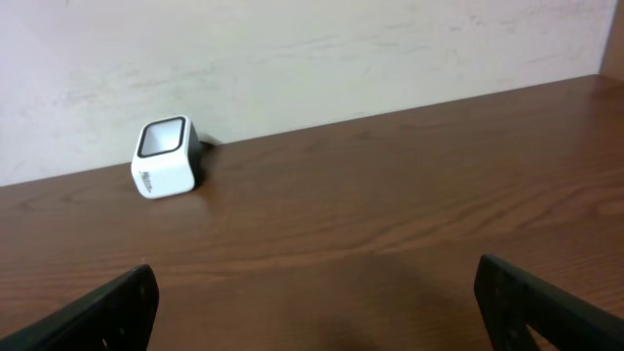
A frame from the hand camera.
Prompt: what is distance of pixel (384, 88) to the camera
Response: 57.0 cm.

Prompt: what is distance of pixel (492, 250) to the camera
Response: 29.1 cm.

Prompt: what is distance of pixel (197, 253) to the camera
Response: 36.4 cm.

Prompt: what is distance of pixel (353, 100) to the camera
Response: 58.1 cm.

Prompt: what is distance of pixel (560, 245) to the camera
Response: 28.1 cm.

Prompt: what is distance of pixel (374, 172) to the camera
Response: 43.8 cm.

